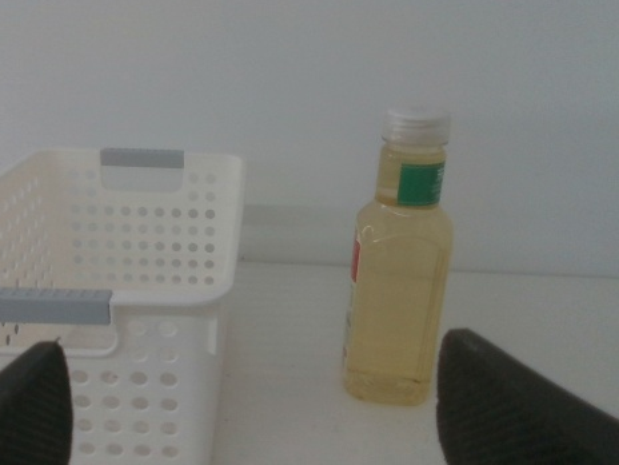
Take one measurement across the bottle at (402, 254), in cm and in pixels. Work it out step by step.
Actual span ≈ 5.9 cm
Opposite edges: (354, 249), (448, 259)
Apparent span = √((448 - 354)² + (259 - 249)²) = 95 px
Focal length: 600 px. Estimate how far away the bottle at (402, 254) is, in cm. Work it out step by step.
Depth = focal length · actual span / apparent span = 600 · 5.9 / 95 = 37.3 cm
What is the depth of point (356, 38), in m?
0.559
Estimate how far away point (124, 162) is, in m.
0.521
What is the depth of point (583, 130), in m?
0.582
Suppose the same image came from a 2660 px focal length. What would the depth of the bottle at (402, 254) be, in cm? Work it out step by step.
Depth = focal length · actual span / apparent span = 2660 · 5.9 / 95 = 165.2 cm
